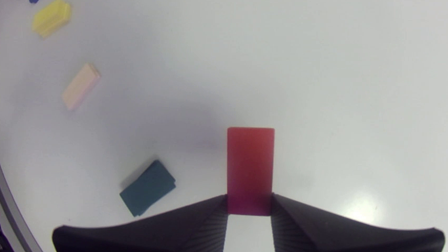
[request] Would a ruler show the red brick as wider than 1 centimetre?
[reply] Yep
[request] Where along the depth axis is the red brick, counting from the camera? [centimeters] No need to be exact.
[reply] 13
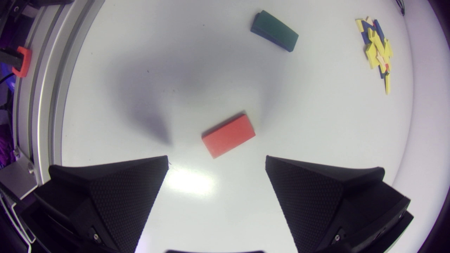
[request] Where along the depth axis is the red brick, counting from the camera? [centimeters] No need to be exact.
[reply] 13
